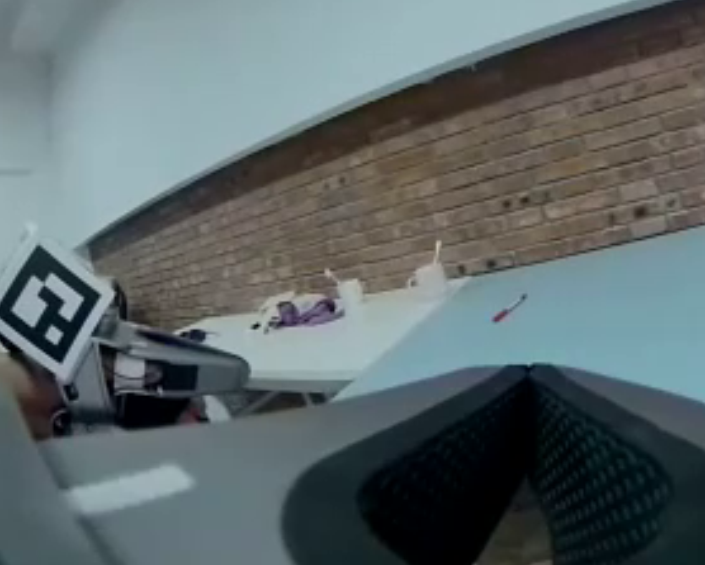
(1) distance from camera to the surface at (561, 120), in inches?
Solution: The camera is 35.8 in from the surface at (561, 120).
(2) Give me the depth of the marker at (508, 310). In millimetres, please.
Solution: I'd estimate 816 mm.
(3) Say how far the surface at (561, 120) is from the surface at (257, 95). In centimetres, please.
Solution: About 115.1 cm.
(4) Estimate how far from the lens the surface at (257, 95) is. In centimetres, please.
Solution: I'd estimate 146.8 cm.
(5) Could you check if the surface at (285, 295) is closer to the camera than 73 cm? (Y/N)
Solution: N
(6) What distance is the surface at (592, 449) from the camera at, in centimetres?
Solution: Depth: 7.3 cm.
